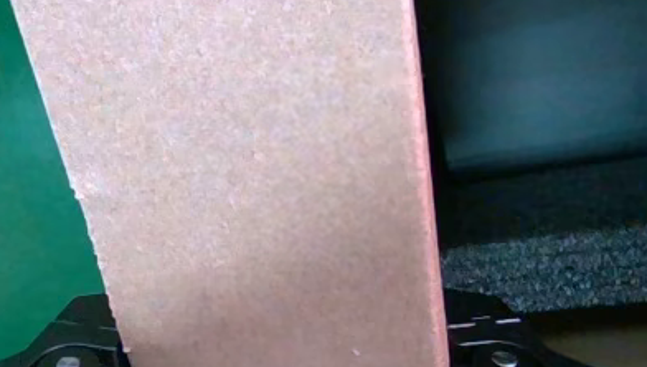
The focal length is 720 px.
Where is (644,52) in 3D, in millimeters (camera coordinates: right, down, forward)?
(167, -68, 409)

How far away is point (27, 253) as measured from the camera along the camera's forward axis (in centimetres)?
137.3

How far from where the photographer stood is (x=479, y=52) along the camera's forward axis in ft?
1.401

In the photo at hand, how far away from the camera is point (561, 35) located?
16.30 inches

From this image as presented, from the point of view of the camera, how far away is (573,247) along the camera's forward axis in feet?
1.164

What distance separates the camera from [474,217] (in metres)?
0.400

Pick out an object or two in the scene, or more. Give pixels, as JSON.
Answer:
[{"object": "small box", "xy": [258, 225]}]

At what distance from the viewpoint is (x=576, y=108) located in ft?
1.399

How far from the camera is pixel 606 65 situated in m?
0.415

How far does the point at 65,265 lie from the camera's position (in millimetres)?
1362

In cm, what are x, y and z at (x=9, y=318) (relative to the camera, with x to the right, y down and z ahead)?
(-68.1, 29.0, 146.5)
